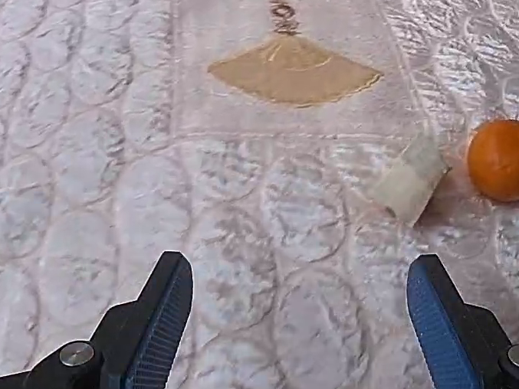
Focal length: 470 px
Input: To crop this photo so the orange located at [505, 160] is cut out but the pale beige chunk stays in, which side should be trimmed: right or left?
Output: right
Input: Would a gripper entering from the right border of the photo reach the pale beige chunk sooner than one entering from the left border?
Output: yes
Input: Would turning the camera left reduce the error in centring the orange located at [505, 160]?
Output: no
